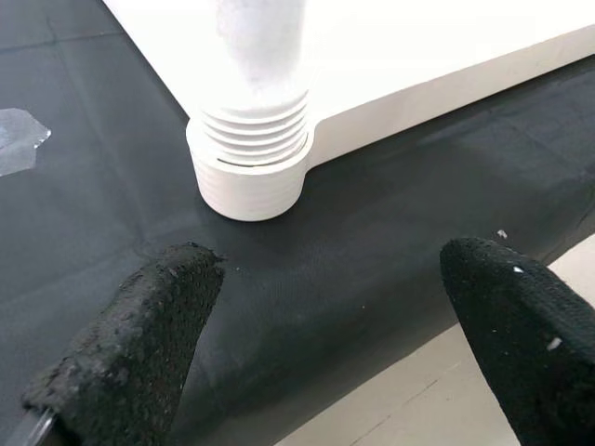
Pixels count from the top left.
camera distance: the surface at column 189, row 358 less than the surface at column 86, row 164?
yes

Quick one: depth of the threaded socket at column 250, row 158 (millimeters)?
approximately 161 millimeters

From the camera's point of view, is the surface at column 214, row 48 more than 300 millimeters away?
no

